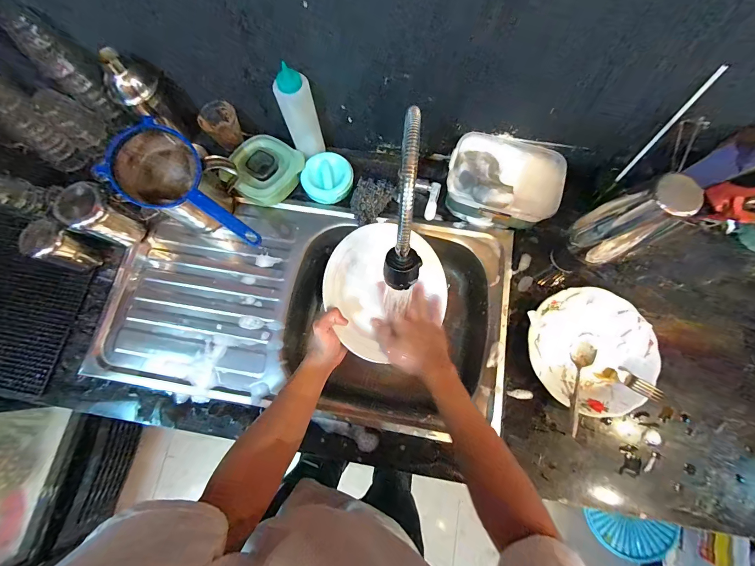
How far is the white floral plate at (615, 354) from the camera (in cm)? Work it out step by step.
Opposite edges: (528, 352), (659, 352)
Actual size: about 22.8 cm
Apparent size = 659 - 528 = 131 px
Focal length: about 330 px
Depth = focal length * actual size / apparent size = 330 * 22.8 / 131 = 57.4 cm
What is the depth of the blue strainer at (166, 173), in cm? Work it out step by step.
Opposite edges: (100, 158), (261, 242)
Actual size: about 31.5 cm
Apparent size = sqrt((261 - 100)^2 + (242 - 158)^2) = 182 px
Depth = focal length * actual size / apparent size = 330 * 31.5 / 182 = 57.1 cm
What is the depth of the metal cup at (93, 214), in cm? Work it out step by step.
Opposite edges: (64, 188), (131, 246)
Actual size: about 16.1 cm
Apparent size = sqrt((131 - 64)^2 + (246 - 188)^2) = 89 px
Depth = focal length * actual size / apparent size = 330 * 16.1 / 89 = 59.7 cm
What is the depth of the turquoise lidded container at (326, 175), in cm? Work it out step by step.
Opposite edges: (299, 178), (353, 178)
Actual size: about 10.9 cm
Apparent size = 353 - 299 = 54 px
Depth = focal length * actual size / apparent size = 330 * 10.9 / 54 = 66.6 cm
